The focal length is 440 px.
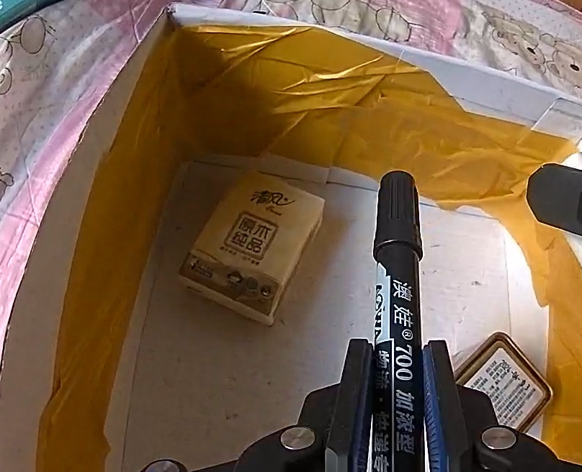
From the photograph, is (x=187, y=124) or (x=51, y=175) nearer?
(x=187, y=124)

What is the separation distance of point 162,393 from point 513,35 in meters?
0.45

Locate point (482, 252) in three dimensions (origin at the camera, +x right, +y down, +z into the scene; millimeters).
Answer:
(123, 11, 268)

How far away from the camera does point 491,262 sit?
10.43 inches

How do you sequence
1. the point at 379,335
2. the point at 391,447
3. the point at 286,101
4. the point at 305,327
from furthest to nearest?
the point at 305,327 → the point at 286,101 → the point at 379,335 → the point at 391,447

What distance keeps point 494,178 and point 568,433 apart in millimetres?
152

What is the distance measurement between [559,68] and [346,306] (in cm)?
34.4

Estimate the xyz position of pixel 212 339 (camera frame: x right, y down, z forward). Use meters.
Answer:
(-0.044, 0.055, 0.234)

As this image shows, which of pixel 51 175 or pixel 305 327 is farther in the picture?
pixel 51 175

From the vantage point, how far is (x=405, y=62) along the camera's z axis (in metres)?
0.18

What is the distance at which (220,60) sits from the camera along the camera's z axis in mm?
201

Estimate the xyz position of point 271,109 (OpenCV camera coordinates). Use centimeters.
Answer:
(-1.2, -6.6, 22.7)

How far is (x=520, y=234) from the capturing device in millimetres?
255

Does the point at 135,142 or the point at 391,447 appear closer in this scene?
the point at 391,447

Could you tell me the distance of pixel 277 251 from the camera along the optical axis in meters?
0.23

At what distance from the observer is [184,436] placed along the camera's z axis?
8.34 inches

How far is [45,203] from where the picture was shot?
0.875 ft

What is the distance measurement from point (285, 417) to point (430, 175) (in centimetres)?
16.2

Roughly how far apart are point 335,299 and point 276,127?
102mm

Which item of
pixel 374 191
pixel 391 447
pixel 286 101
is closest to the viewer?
pixel 391 447

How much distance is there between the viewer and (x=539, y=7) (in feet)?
1.31

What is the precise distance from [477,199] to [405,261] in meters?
0.16

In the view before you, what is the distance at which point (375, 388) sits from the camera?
0.11 meters
